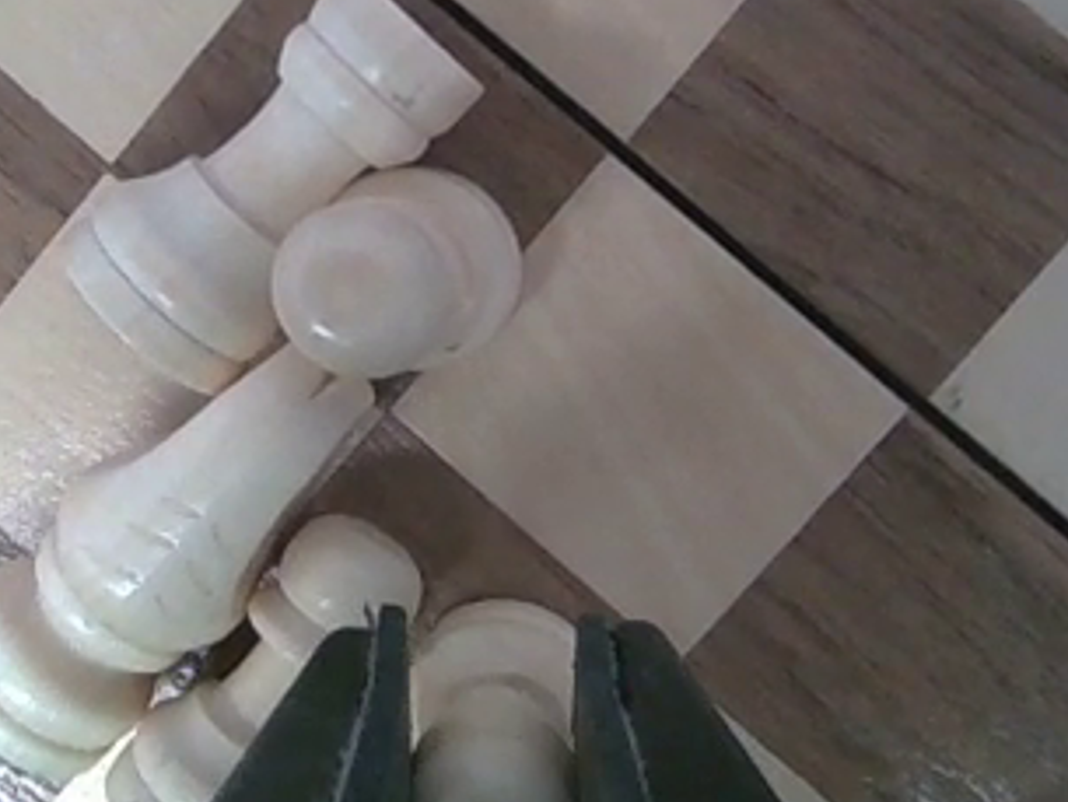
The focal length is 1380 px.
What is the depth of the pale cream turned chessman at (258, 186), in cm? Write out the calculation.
True span ≈ 3.0 cm
Opposite edges: (118, 335), (414, 22)
Span in the image = √((414 - 118)² + (335 - 22)²) = 431 px
Depth = focal length × true span / span in the image = 1380 × 3.0 / 431 = 9.6 cm
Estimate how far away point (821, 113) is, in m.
0.11
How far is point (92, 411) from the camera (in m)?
0.12
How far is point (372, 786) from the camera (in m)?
0.07
